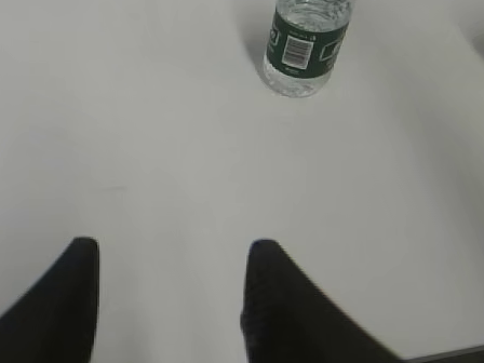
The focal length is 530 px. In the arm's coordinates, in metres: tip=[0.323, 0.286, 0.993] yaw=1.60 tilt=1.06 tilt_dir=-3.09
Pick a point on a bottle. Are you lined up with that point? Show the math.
Bottle: at (310, 12)
Going straight down, the gripper lands: below the image
Error right in the image ≈ 0.095 m
Error up in the image ≈ 0.259 m
Image right, in the arm's axes = (cos(yaw), sin(yaw)) = (cos(1.60), sin(1.60)) = (-0.029, 1.000)
Image up, in the arm's axes = (-sin(yaw), cos(yaw)) = (-1.000, -0.029)
Move = error right × image right + error up × image up = 0.095 × (-0.029, 1.000) + 0.259 × (-1.000, -0.029) = (-0.262, 0.087) m
Goal = tip + move = (0.323, 0.286) + (-0.262, 0.087) = (0.061, 0.373) m
Length of the move = √((-0.262)² + 0.087²) = 0.276 m
Lined up (within 0.02 m)? 0.276 ≥ 0.02, so no
